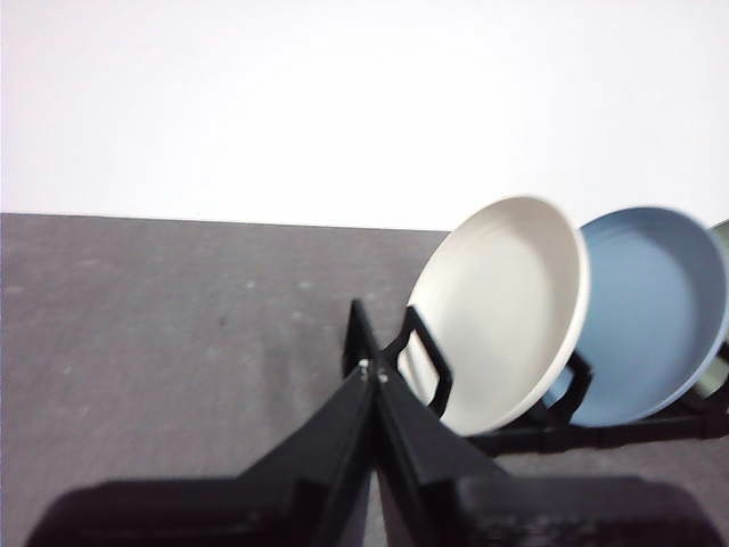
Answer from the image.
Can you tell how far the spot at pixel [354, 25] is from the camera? About 27 inches
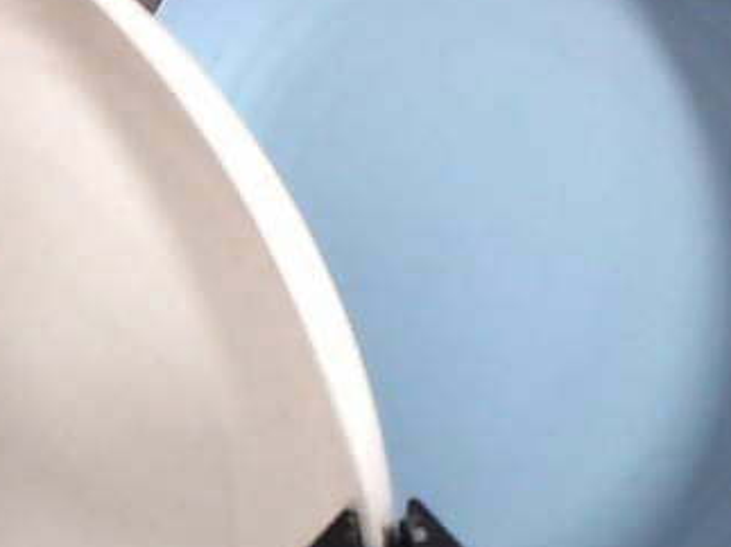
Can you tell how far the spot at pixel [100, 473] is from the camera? About 6 inches
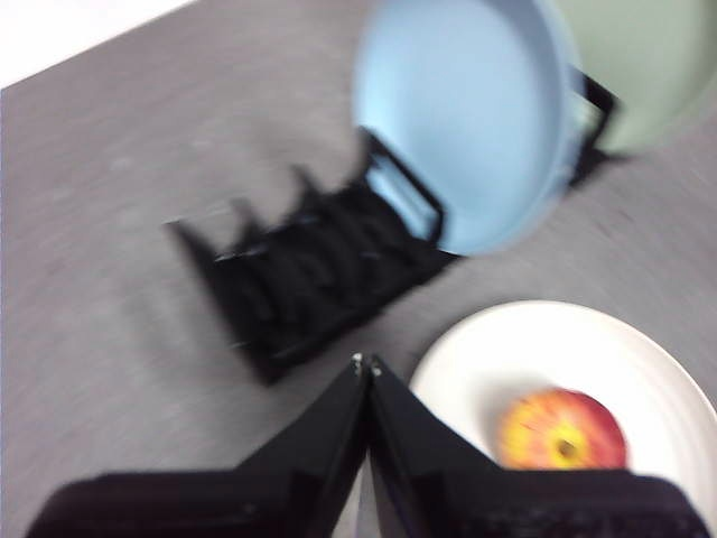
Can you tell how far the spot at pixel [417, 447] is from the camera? About 3 inches
